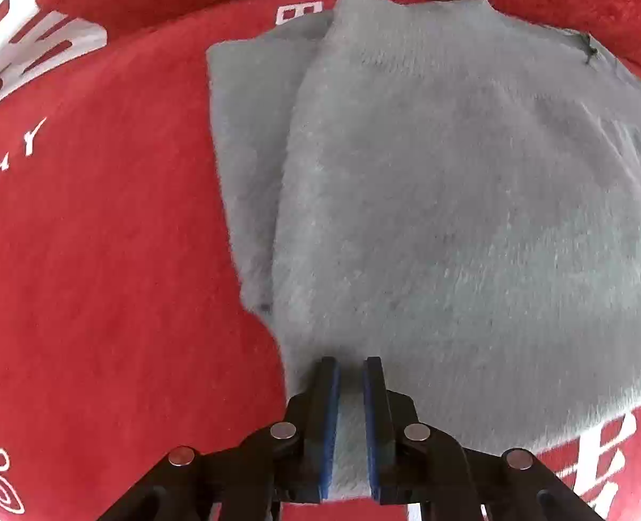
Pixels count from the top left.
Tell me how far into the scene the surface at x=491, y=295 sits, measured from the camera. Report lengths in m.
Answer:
0.123
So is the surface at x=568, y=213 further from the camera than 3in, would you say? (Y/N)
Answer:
Y.
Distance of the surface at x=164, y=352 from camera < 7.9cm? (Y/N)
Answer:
N.
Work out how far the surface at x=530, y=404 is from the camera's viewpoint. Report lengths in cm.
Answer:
11.5
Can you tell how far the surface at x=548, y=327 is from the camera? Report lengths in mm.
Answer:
121
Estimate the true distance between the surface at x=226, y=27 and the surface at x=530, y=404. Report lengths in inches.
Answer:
11.3
